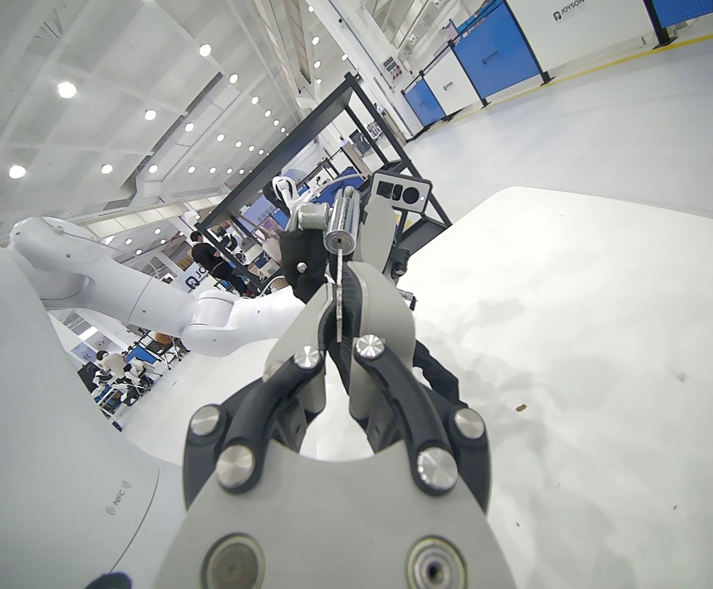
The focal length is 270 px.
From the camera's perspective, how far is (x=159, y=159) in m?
5.172

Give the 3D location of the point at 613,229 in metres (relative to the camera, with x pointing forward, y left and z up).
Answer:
(0.339, -0.376, 0.075)

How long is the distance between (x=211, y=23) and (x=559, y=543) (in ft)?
18.741

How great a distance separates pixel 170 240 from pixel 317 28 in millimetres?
5527

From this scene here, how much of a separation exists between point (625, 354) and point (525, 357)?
95 millimetres

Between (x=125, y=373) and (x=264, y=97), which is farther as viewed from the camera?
(x=264, y=97)

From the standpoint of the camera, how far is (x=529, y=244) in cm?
43.8

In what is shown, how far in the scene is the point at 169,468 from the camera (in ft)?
1.226

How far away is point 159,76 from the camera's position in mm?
3731

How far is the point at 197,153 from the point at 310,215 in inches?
286.35

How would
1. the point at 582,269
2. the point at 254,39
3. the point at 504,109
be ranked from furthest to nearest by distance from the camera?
the point at 254,39 → the point at 504,109 → the point at 582,269

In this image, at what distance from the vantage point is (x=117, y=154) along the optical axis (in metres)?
4.292

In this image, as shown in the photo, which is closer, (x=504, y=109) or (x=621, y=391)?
(x=621, y=391)

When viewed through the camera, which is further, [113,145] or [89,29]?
[113,145]

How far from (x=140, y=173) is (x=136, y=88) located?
80.63 inches

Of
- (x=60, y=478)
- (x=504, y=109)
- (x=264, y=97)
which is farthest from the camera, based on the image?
(x=264, y=97)

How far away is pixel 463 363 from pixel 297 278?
0.937 feet

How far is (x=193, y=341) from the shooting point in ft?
1.565

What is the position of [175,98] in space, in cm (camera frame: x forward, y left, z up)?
(430.8, 279.8, 310.7)

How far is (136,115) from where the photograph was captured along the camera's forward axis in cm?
400.1

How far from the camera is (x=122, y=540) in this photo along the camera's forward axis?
0.870 feet

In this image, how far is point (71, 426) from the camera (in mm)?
281

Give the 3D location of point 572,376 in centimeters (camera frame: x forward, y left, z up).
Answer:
(25.6, -23.6, -9.5)
